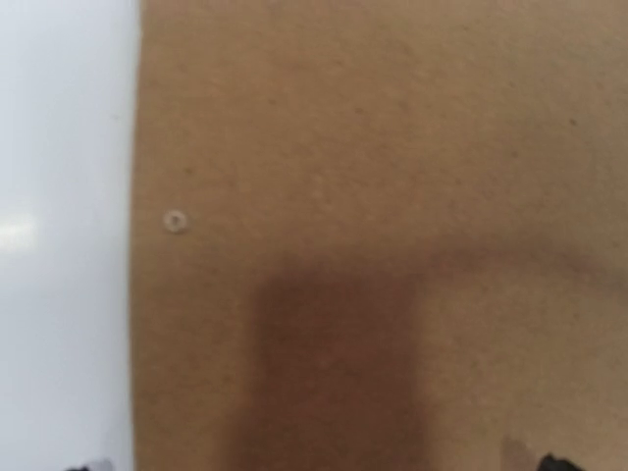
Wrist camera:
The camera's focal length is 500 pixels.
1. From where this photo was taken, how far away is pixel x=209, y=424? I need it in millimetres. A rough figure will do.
99 millimetres
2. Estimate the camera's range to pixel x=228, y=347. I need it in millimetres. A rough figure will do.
101 millimetres
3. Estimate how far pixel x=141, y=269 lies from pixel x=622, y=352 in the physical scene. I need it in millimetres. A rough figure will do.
124 millimetres
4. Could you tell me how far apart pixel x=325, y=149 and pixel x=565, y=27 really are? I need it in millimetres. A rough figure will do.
87 millimetres
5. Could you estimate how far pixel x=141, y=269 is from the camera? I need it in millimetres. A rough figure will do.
103 millimetres
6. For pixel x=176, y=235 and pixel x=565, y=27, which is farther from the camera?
Pixel x=565, y=27
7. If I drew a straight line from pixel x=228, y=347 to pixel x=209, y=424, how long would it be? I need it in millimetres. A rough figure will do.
16 millimetres
